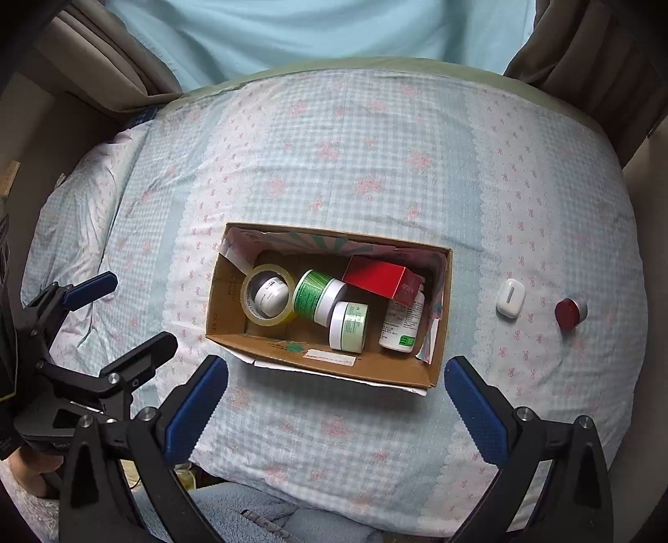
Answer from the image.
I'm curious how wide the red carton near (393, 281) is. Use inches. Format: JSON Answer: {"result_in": 1.6}
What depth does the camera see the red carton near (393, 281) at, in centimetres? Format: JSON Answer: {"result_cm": 29.7}
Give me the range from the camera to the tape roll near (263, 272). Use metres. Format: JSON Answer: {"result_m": 0.383}
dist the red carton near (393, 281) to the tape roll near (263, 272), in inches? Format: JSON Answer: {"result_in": 7.8}
